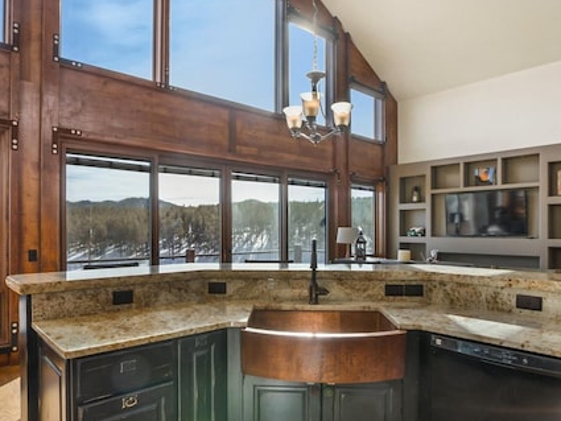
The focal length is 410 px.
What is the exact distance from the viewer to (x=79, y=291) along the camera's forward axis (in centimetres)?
213

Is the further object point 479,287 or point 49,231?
point 49,231

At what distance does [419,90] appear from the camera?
26.8ft

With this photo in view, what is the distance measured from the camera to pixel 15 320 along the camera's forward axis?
12.3 feet

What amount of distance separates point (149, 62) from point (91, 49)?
700 millimetres

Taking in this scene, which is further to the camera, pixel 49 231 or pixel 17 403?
pixel 49 231

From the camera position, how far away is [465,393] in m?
1.84

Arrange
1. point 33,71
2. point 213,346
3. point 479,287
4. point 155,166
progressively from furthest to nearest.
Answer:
point 155,166 → point 33,71 → point 479,287 → point 213,346

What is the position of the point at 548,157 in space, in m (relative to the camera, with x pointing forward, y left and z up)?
(6.35, -3.93, 0.76)

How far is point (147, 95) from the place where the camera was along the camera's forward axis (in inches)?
192

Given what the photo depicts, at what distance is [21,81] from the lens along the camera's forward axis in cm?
390

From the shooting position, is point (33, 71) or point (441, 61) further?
point (441, 61)

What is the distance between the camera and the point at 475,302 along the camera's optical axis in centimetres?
235

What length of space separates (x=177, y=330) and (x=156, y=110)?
3.72 meters

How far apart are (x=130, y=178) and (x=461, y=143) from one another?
5.83 meters

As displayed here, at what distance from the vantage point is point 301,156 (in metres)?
6.62

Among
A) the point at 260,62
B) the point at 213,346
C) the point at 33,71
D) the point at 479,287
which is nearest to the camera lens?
the point at 213,346

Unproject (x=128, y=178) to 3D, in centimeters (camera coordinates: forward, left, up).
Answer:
(476, 179, 37)

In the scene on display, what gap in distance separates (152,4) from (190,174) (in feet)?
6.83

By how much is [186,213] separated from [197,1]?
2.80 m

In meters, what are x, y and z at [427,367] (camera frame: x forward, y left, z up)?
(1.96, -0.69, -0.75)

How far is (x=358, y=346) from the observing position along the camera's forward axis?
1822mm

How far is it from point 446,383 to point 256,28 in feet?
19.1
